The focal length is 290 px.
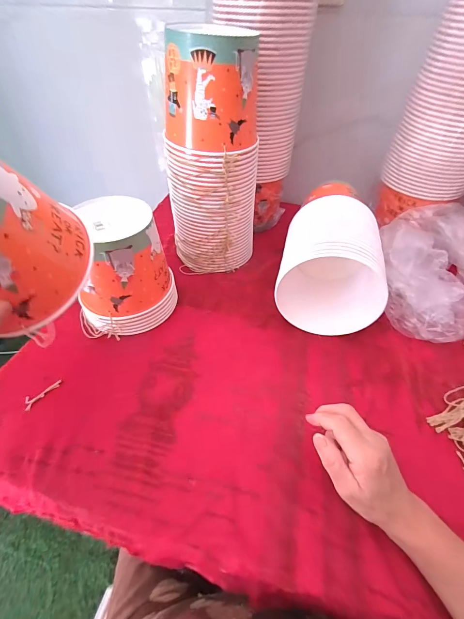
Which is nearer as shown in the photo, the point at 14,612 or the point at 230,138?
the point at 230,138

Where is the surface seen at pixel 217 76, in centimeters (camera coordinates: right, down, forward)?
(-2.0, -31.3, 39.5)

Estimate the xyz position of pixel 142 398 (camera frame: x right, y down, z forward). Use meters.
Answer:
(-0.129, 0.128, 0.423)

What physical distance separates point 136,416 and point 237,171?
402 millimetres

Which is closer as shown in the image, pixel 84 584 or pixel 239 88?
pixel 239 88

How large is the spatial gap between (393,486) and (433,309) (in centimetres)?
33.2

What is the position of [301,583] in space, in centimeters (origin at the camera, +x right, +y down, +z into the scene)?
(7.0, 27.4, 29.4)

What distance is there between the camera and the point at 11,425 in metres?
0.394

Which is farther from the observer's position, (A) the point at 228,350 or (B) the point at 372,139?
(B) the point at 372,139

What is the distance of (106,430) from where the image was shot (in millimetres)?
391

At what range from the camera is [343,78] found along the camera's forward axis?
75.2cm

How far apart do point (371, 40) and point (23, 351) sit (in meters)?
0.977

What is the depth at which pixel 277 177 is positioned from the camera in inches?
25.15

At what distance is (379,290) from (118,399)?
0.414m

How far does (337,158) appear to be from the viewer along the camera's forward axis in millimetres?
832

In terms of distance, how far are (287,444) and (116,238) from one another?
1.158 feet

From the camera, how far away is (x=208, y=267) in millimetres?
619

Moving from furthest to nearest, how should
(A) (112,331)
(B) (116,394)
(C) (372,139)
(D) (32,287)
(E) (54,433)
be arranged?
(C) (372,139), (A) (112,331), (B) (116,394), (E) (54,433), (D) (32,287)

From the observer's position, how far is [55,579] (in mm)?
897

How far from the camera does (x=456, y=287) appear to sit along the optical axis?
505mm

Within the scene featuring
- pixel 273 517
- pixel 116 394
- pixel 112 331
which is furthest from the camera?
pixel 112 331

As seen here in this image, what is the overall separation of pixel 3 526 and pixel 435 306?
1.387 metres

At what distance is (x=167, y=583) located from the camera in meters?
0.483
